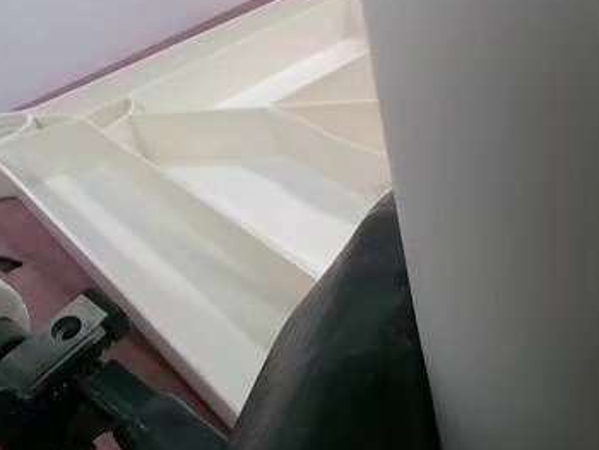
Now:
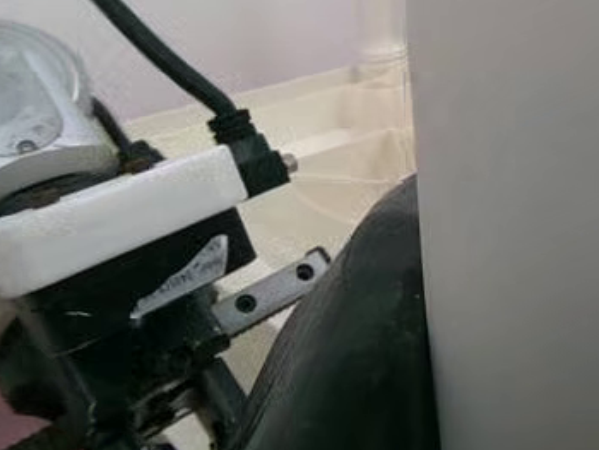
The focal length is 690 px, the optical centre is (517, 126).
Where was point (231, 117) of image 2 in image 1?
moved
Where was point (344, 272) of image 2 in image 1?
on the gripper
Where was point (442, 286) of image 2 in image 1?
on the gripper
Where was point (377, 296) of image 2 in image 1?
on the gripper
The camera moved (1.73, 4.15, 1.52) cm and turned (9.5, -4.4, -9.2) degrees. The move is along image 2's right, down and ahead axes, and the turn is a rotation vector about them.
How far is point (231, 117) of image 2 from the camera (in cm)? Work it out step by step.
In image 1: it moved, so can't triangulate
Depth ≈ 16.2 cm
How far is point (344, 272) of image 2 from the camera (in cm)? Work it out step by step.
In image 1: it moves with the camera, so can't triangulate
Depth ≈ 6.6 cm
